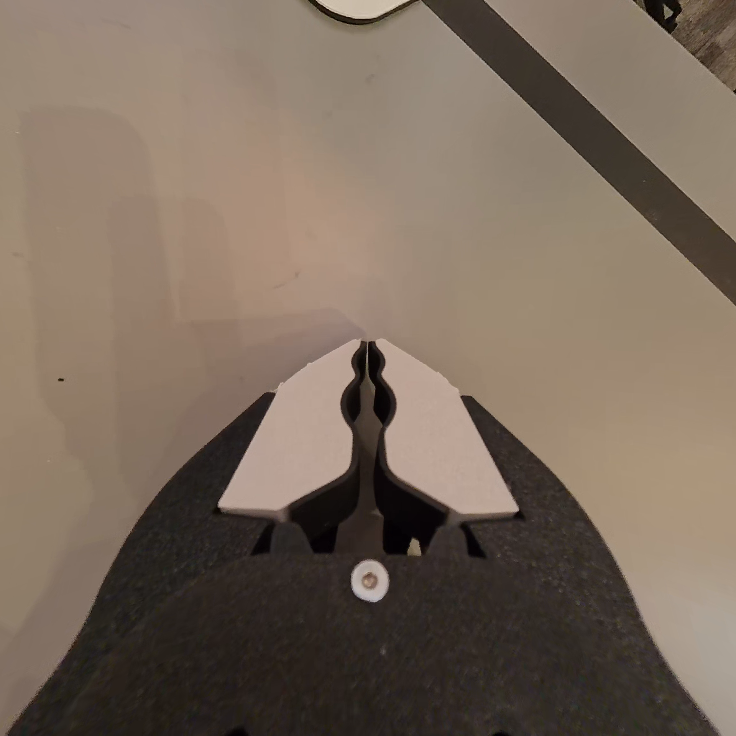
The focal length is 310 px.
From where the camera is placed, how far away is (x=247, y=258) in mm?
152

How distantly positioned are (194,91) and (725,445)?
0.359 metres

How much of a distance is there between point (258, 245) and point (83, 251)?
0.247ft

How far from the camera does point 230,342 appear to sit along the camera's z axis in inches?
5.57

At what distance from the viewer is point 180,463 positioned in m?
0.127

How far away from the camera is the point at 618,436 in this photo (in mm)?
167

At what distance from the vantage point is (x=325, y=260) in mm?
160

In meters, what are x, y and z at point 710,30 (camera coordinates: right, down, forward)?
(1.865, -1.838, 1.682)

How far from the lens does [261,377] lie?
0.462 ft

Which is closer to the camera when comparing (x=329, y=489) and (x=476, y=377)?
(x=329, y=489)

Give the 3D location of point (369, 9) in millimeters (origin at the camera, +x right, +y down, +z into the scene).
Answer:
(1, -232, 200)

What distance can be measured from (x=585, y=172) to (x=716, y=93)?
17.9 centimetres

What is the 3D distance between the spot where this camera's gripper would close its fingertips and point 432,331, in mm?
39

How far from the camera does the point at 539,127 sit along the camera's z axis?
21.1 cm

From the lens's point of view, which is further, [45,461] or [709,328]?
[709,328]

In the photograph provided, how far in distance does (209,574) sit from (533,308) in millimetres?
188

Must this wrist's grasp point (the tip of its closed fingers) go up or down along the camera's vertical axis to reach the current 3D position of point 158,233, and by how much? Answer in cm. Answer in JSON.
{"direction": "up", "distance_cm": 5.3}

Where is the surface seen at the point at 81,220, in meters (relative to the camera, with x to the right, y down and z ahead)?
(-0.131, -0.068, 0.141)

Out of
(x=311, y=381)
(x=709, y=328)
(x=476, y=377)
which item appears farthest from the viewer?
(x=709, y=328)

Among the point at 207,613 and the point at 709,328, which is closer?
the point at 207,613

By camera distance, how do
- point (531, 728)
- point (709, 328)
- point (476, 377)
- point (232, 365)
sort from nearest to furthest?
point (531, 728) < point (232, 365) < point (476, 377) < point (709, 328)

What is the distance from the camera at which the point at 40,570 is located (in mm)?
111

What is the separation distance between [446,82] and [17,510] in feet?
1.032

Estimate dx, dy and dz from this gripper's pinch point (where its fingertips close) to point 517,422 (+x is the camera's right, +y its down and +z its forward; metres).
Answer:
(0.076, 0.038, 0.016)

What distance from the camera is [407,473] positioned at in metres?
0.071

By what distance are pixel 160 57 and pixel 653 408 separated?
0.336 meters

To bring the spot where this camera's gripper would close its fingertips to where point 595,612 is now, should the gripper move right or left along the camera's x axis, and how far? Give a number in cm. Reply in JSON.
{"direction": "right", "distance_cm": 3.6}
